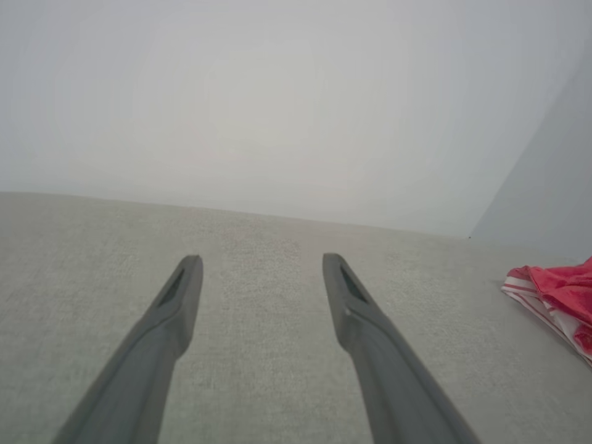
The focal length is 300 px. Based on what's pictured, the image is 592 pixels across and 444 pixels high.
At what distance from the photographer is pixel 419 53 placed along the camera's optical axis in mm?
461

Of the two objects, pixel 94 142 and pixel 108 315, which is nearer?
pixel 108 315

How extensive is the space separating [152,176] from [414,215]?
20.34 inches

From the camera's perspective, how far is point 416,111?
1.701 feet

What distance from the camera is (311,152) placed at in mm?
513

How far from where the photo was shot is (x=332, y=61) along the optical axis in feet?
1.43

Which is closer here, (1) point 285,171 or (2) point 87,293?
(2) point 87,293

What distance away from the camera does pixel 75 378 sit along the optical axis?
0.16m

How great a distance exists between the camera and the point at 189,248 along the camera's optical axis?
268mm

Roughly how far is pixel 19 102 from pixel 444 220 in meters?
0.79

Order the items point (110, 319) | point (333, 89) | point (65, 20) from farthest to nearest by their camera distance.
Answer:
point (333, 89), point (65, 20), point (110, 319)

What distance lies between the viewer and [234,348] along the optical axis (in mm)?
193

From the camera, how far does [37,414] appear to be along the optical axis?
141 mm

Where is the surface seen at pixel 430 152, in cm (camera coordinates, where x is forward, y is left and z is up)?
(57.4, -24.6, 13.0)

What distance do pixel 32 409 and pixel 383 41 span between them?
53.6 centimetres

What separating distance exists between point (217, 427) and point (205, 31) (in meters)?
0.43

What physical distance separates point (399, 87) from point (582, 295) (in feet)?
1.17

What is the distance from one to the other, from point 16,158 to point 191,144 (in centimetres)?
26.7

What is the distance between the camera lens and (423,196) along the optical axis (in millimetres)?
628

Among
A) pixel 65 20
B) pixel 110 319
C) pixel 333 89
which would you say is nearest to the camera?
pixel 110 319

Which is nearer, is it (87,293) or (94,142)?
(87,293)

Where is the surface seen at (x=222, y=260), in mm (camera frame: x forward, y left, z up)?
(260, 65, -34)

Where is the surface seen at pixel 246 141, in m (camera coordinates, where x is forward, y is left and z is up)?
(0.476, 0.081, 0.130)
